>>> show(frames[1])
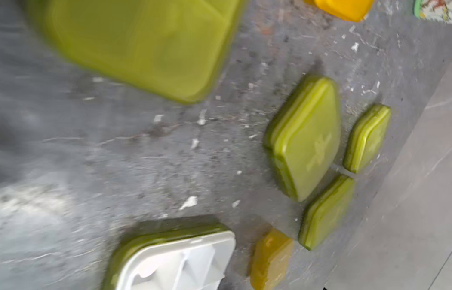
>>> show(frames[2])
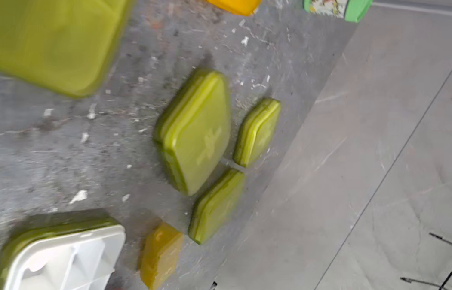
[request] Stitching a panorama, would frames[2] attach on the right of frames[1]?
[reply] Yes
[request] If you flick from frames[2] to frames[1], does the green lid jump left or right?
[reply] Right
